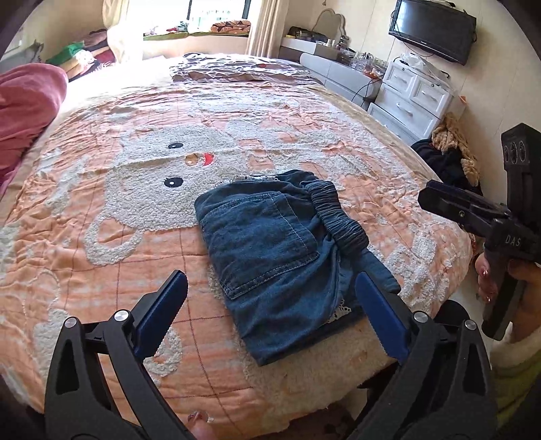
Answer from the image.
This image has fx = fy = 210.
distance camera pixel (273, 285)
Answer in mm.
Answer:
164
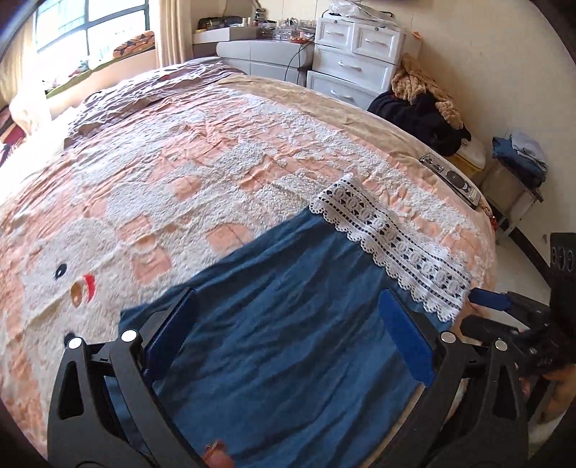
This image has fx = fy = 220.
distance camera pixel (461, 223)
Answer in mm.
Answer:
260
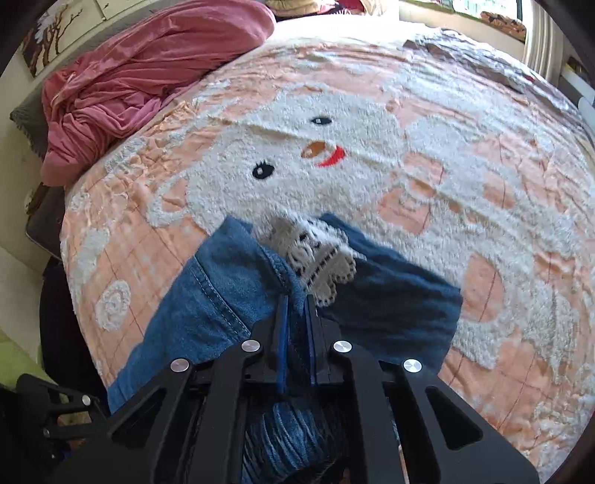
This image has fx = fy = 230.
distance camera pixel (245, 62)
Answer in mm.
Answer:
536
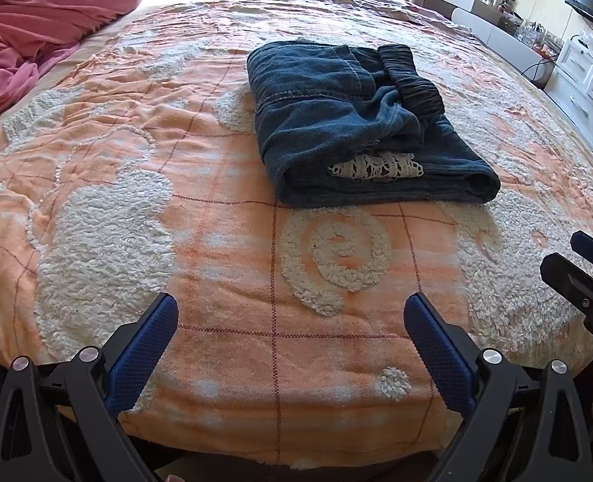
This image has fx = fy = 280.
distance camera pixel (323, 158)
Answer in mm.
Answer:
148
